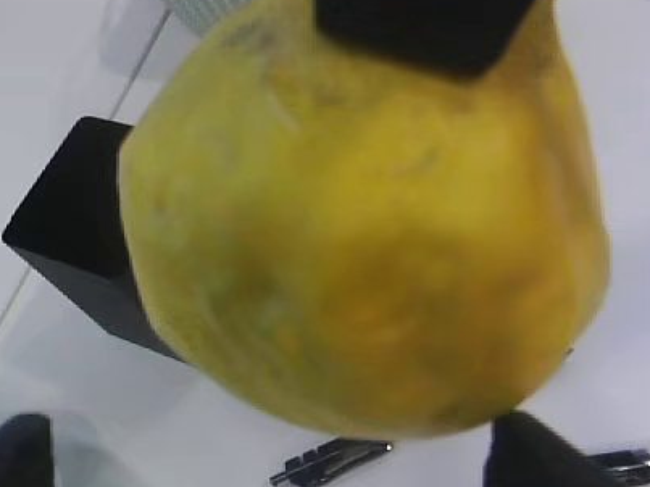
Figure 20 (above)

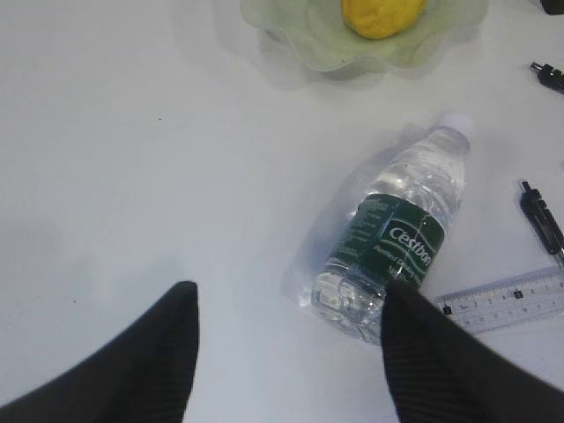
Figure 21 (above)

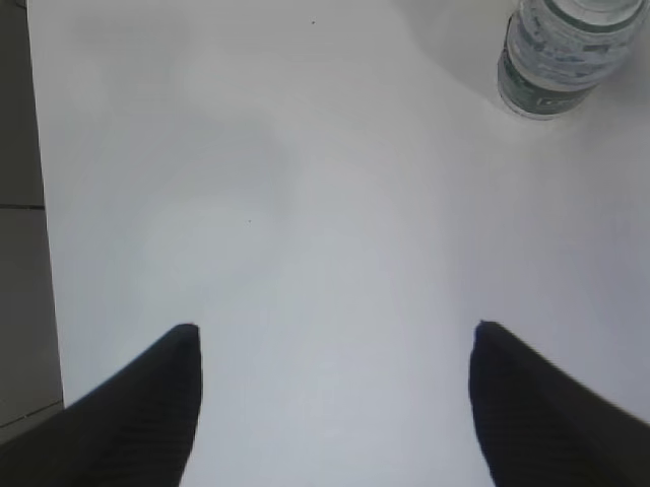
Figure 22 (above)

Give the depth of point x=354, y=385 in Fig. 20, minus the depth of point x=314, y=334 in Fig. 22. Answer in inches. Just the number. -11.8
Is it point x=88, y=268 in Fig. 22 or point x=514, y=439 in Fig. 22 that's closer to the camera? point x=514, y=439 in Fig. 22
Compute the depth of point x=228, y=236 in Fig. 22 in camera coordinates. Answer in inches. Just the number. 16.1
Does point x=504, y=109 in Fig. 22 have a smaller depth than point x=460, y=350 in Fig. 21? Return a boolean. False
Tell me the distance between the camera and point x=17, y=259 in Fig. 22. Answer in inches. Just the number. 17.7
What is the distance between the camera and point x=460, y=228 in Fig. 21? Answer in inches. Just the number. 13.1
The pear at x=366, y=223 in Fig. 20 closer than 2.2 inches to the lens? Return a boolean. False
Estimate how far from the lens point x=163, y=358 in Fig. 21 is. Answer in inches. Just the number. 3.5
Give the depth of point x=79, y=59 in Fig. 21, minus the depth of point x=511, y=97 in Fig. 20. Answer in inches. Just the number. 12.8
